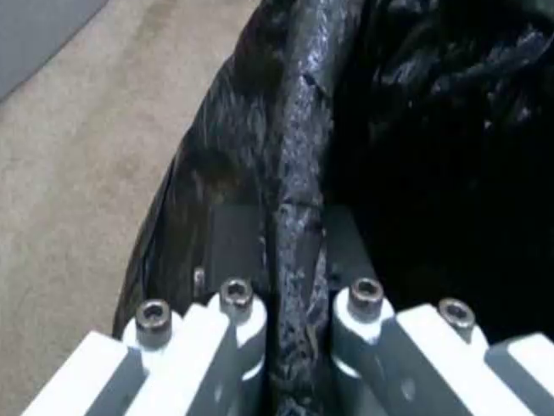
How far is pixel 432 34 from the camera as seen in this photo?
16.4cm

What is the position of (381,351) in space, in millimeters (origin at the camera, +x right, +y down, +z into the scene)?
(21, 22, 87)

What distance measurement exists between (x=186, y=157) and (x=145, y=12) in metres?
0.745

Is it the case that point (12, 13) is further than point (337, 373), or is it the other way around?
point (12, 13)

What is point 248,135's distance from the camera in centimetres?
12.9

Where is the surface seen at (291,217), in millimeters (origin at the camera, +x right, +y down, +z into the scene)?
(3, 2, 100)

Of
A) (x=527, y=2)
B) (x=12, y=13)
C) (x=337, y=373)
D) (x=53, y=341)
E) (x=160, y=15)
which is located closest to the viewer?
(x=337, y=373)

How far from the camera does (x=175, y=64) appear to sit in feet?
2.418

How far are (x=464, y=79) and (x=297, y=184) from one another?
0.110m

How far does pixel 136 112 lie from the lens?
639 millimetres

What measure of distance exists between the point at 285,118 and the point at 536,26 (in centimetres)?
11.8

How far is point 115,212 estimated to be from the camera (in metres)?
0.528

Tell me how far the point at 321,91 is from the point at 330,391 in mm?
57

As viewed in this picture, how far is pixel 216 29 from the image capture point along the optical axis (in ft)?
2.752

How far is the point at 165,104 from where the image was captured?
0.670 m

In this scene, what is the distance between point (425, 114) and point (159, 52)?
65.2 cm

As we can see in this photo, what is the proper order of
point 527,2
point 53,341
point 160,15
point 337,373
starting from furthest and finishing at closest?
point 160,15 → point 53,341 → point 527,2 → point 337,373

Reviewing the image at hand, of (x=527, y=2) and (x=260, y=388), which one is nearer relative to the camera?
(x=260, y=388)

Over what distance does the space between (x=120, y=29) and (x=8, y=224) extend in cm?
38.3

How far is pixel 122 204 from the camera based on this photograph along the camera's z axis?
538 mm

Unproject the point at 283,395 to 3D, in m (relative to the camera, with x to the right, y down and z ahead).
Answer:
(0.001, 0.030, 0.089)

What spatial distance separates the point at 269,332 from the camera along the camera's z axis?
95 millimetres

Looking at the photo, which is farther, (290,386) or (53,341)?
(53,341)
